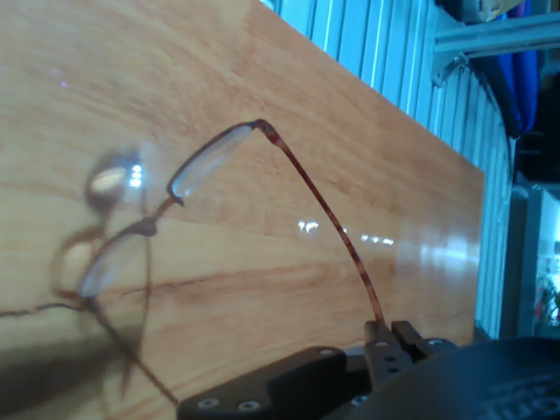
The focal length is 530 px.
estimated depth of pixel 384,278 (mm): 567
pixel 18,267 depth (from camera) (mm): 251
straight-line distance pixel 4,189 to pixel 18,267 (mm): 37
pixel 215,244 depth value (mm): 355
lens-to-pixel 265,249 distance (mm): 399
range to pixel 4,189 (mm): 245
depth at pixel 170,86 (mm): 319
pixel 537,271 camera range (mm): 1999
